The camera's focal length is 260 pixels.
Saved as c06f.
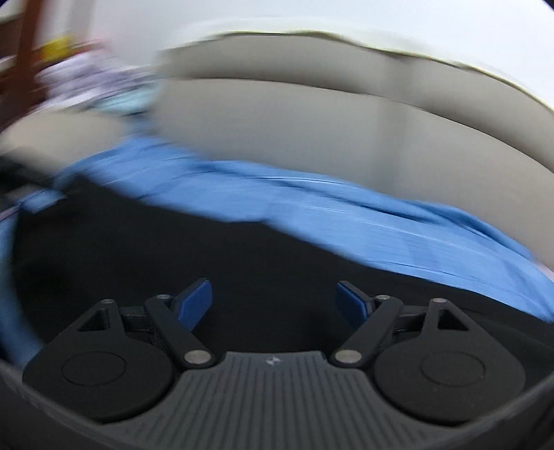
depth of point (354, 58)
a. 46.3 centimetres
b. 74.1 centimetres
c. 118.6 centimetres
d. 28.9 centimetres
a
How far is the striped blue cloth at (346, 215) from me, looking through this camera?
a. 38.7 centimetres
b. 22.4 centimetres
a
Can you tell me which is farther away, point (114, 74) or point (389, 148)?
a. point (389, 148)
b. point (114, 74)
b
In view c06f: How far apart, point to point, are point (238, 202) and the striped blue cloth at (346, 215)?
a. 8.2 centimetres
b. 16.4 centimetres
b
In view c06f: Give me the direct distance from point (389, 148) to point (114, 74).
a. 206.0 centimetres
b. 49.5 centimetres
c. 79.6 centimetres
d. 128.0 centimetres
c
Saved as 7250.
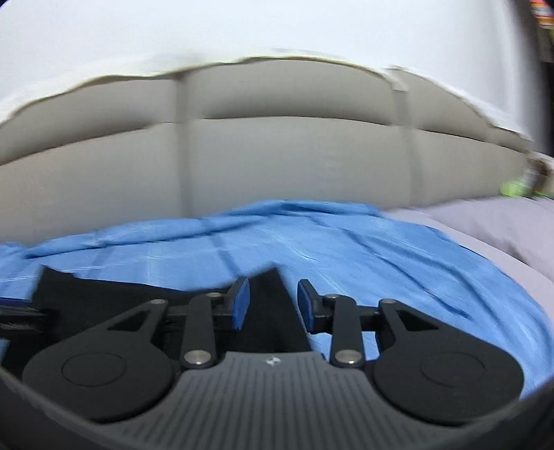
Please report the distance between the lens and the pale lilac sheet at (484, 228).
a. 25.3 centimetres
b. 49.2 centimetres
b
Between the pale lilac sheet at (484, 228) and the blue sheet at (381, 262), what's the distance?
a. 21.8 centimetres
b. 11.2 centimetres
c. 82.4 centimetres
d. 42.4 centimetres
d
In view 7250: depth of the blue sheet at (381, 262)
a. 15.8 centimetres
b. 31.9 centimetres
b
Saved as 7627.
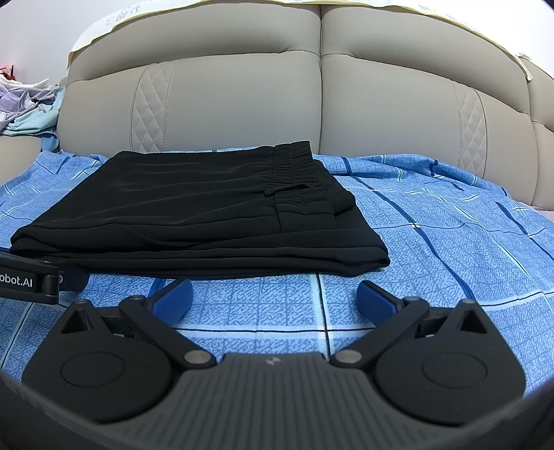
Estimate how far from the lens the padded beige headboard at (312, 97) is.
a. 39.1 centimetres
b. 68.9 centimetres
a
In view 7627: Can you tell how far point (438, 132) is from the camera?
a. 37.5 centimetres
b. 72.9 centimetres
a
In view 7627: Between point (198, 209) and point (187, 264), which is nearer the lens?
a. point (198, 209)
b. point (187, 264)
b
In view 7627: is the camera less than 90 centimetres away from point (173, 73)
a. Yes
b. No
a
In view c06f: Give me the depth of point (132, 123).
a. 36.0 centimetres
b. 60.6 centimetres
b
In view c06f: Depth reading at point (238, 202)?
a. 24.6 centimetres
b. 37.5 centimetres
b
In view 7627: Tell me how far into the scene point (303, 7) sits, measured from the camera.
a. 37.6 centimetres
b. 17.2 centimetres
a
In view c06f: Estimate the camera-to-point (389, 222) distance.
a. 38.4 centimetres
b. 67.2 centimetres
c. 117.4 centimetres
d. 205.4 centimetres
a
